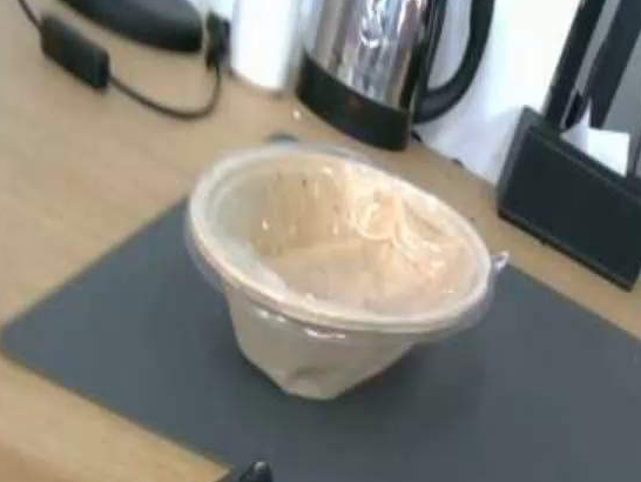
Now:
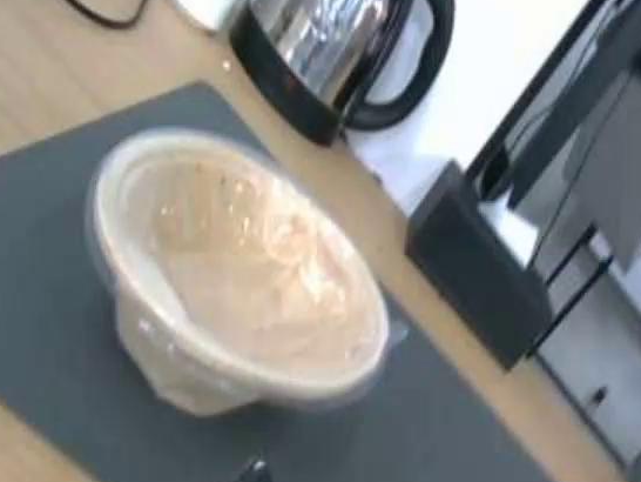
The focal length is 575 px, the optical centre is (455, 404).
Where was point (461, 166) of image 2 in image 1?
[535, 108]
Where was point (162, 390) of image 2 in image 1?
[288, 385]
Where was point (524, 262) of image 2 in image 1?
[622, 172]
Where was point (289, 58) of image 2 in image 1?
[350, 80]
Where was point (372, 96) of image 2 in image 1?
[433, 82]
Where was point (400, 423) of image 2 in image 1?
[528, 362]
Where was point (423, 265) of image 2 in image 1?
[519, 221]
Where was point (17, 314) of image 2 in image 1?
[153, 357]
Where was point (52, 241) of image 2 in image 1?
[173, 294]
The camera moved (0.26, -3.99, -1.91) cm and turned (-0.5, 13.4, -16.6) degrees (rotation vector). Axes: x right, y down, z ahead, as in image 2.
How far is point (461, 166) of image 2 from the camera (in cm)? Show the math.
Match in image 1: (535, 108)
Lens distortion: small, but non-square pixels can throw off triangulation
Estimated depth ~ 83.0 cm
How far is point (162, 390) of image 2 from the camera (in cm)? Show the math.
Match in image 1: (288, 385)
Lens distortion: small
With the camera's turn undone = (288, 385) rotated by (0.5, -13.4, 16.6) degrees = (145, 305)
Disparity in y = 305 - 390 = -85 px
Pixels from centre = 305 - 404 = -99 px
Depth = (focal length * move down - pixels from centre * move ahead) / disparity = (575 * (-3.99) - (-99) * (-1.91)) / (-85) = (-2294.25 - 189.09) / (-85) = -2483.34 / (-85) = 29.2 cm
